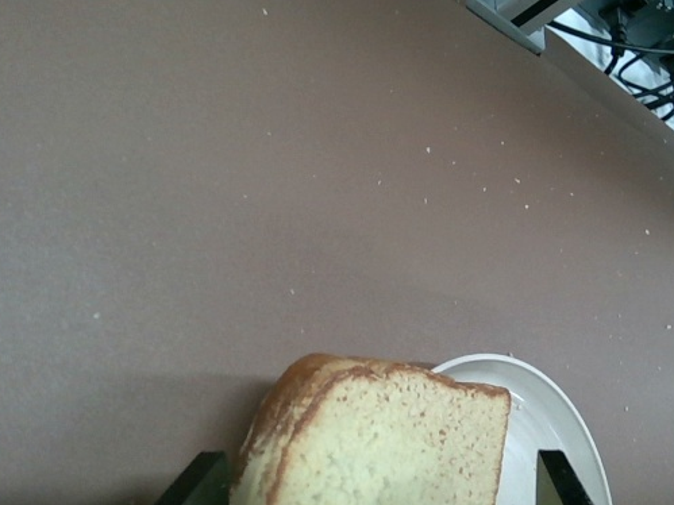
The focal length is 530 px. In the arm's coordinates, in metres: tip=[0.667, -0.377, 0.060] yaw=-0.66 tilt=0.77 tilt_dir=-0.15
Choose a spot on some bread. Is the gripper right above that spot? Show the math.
Bread: at (385, 475)
Where the gripper would land: (367, 459)
Offset right in the picture ~ 0.007 m
Offset up in the picture ~ -0.006 m
Picture right, in the arm's axes = (cos(yaw), sin(yaw)) = (cos(-0.66), sin(-0.66)) = (0.790, -0.613)
Picture up, in the arm's axes = (-sin(yaw), cos(yaw)) = (0.613, 0.790)
Move = offset right * picture right + offset up * picture up = 0.007 * (0.790, -0.613) + (-0.006) * (0.613, 0.790) = (0.002, -0.009) m
New position = tip + move = (0.667, -0.377) + (0.002, -0.009) = (0.669, -0.386) m
Length of the move = sqrt(0.002**2 + (-0.009)**2) = 0.009 m
Lined up (within 0.02 m)? 0.009 < 0.02, so yes
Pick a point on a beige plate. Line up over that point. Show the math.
Beige plate: at (563, 427)
Where the gripper would land: (367, 459)
Offset right in the picture ~ 0.174 m
Offset up in the picture ~ 0.002 m
Picture right, in the arm's axes = (cos(yaw), sin(yaw)) = (cos(-0.66), sin(-0.66)) = (0.790, -0.613)
Picture up, in the arm's axes = (-sin(yaw), cos(yaw)) = (0.613, 0.790)
Move = offset right * picture right + offset up * picture up = 0.174 * (0.790, -0.613) + 0.002 * (0.613, 0.790) = (0.139, -0.105) m
New position = tip + move = (0.667, -0.377) + (0.139, -0.105) = (0.806, -0.482) m
Length of the move = sqrt(0.139**2 + (-0.105)**2) = 0.174 m
Lined up already (within 0.02 m)? 0.174 >= 0.02, so no
